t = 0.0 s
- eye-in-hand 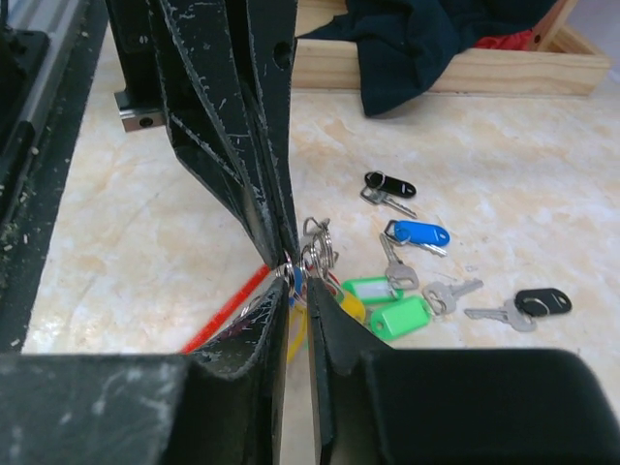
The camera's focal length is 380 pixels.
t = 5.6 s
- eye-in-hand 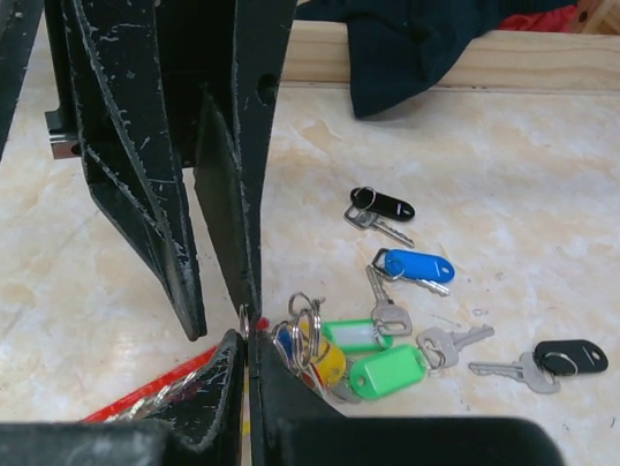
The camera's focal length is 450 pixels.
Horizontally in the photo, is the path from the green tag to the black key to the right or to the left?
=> right
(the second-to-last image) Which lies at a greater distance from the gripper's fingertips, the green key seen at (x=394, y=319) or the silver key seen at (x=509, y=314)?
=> silver key
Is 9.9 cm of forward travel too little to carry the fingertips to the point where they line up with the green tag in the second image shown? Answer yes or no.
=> No.
